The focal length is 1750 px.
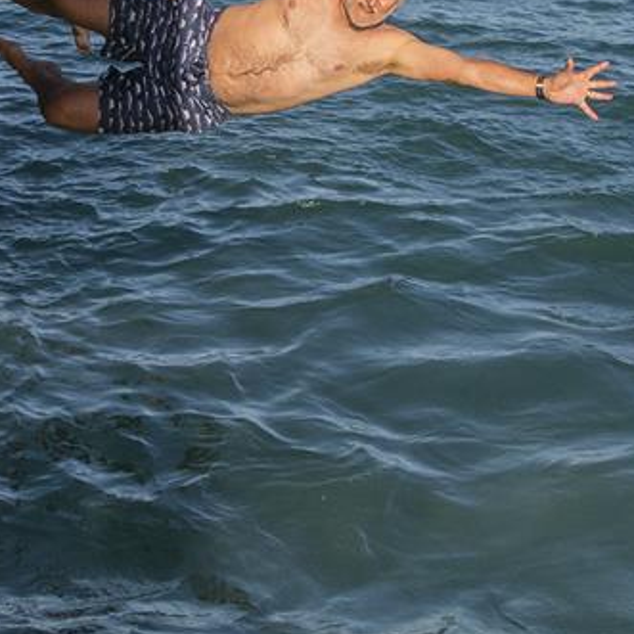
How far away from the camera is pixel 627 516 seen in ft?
42.3

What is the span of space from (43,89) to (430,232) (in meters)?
8.70

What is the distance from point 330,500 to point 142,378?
7.17ft

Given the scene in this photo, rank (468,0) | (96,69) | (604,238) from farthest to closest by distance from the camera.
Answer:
1. (468,0)
2. (96,69)
3. (604,238)

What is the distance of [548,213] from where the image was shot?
1821 cm

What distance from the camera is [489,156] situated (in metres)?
19.9

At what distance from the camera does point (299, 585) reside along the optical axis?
462 inches

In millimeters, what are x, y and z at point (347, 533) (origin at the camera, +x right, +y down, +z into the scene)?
(207, 1489, 12351)

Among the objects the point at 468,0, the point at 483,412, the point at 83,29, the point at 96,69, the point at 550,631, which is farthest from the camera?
the point at 468,0

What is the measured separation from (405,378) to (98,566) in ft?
12.6

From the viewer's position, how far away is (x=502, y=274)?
16.7m

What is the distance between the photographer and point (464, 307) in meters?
16.0

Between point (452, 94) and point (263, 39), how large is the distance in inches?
544

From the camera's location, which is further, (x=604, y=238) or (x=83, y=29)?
(x=604, y=238)

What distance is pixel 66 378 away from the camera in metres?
13.9

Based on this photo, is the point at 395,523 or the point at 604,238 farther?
the point at 604,238

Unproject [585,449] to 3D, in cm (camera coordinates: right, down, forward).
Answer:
(206, 101, 1379)

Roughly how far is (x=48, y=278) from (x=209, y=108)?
6.90m

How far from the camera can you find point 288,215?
17723 millimetres

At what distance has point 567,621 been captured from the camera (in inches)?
460

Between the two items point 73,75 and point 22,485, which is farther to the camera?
point 73,75

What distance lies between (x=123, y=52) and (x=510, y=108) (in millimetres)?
13143

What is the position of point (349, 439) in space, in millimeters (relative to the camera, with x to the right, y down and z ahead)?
(244, 925, 13510)
